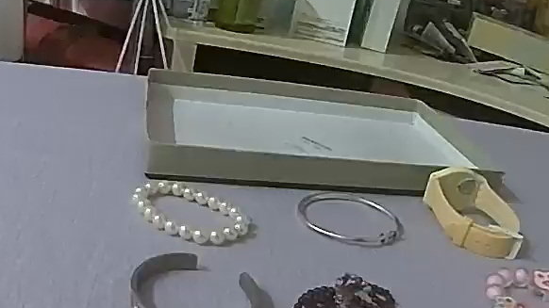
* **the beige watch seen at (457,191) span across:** 8.6 centimeters
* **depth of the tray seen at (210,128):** 51.0 centimeters
